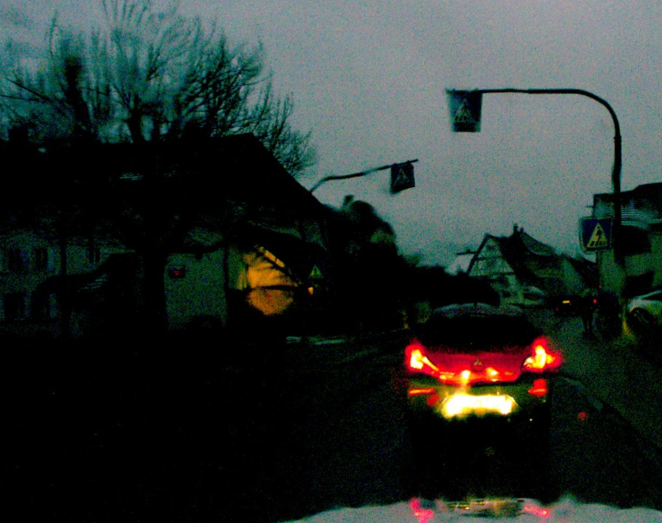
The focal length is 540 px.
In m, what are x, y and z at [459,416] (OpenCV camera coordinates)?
(1.30, 1.56, 5.30)

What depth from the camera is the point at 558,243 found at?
11.7 metres

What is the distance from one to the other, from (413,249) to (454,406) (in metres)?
26.3

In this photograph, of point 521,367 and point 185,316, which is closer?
point 521,367

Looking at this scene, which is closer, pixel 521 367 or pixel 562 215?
pixel 521 367

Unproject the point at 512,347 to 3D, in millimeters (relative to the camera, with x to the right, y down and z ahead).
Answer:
(1879, 877, 5325)

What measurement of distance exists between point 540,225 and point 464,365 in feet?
25.0

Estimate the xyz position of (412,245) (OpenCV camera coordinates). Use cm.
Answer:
(482, -94, 3119)

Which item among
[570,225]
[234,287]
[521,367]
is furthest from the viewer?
[234,287]

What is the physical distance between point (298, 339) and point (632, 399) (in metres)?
16.0

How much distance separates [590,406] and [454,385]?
2626 millimetres

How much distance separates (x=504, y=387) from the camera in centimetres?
523

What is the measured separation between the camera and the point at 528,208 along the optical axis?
1166 cm

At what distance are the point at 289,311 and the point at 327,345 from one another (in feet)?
23.4

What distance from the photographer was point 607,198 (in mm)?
36654

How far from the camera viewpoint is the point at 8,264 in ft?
103

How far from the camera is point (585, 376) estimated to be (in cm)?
905

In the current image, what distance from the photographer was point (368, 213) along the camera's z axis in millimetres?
58787

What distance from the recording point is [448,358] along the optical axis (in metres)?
5.48

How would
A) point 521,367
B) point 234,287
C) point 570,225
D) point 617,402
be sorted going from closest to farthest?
point 521,367 → point 617,402 → point 570,225 → point 234,287

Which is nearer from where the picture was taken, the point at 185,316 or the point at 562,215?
the point at 562,215

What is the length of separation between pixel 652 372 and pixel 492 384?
535 cm

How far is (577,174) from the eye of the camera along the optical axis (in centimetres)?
1136
